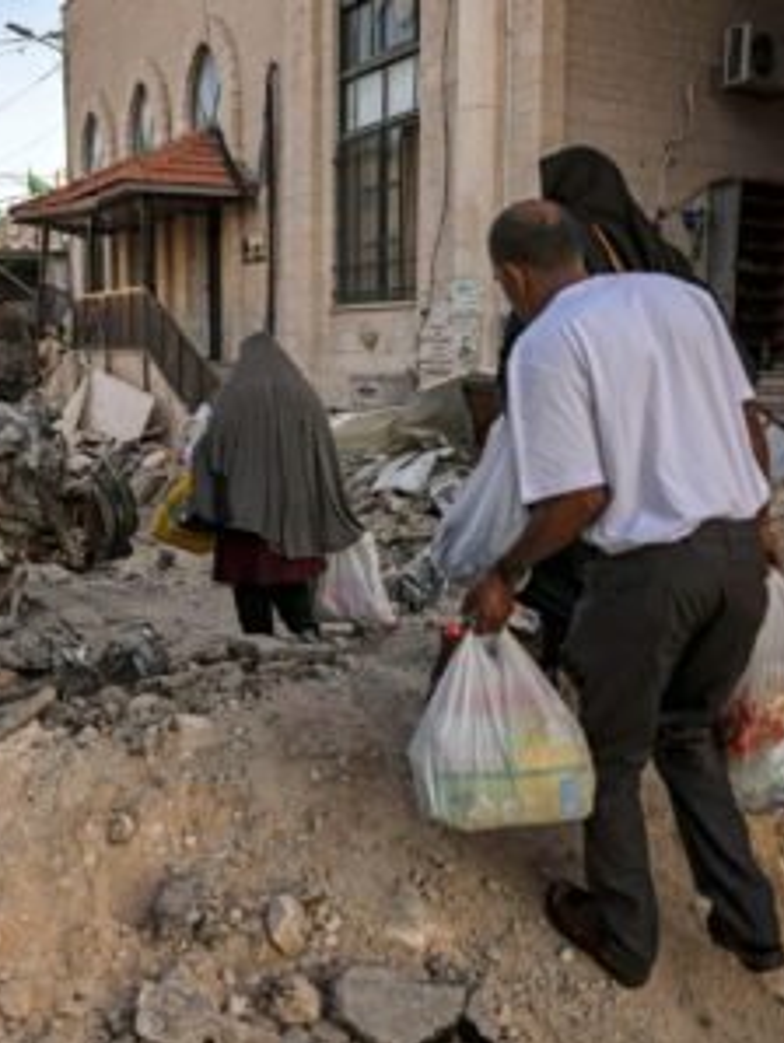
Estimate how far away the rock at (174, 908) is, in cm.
273.0
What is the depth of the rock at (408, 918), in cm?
269.9
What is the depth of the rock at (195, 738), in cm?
329.7
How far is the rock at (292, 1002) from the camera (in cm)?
249.0
